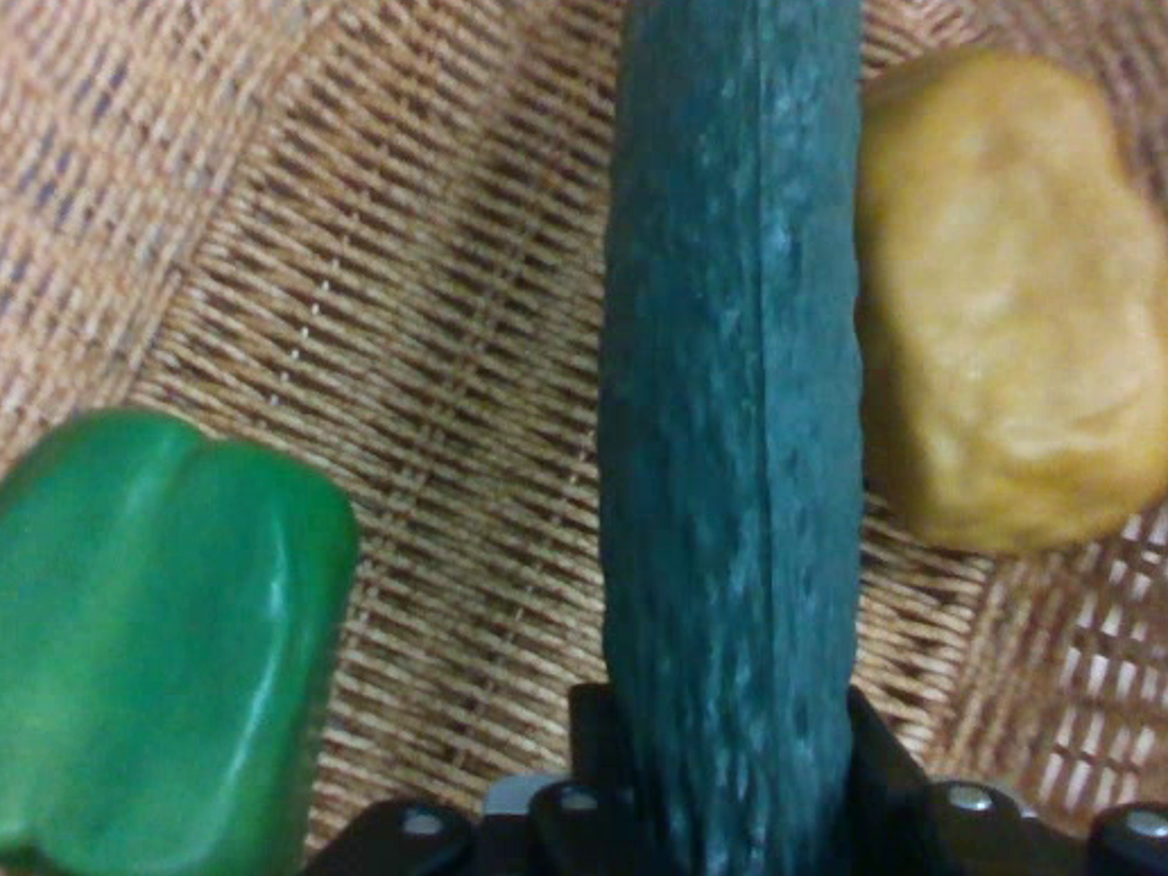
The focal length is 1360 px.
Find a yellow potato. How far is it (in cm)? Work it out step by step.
Location: (1022, 302)
Edge pixels: (1017, 52), (1040, 549)
Size in pixels = √((1040 − 1017)² + (549 − 52)²) = 498 px
Real size ≈ 8.6 cm
Depth = focal length × real size / size in pixels = 1360 × 8.6 / 498 = 23.5 cm
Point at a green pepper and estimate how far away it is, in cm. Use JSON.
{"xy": [127, 662], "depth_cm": 20.4}
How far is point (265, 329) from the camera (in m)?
0.280
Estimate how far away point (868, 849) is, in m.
0.146
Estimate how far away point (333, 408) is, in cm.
27.6
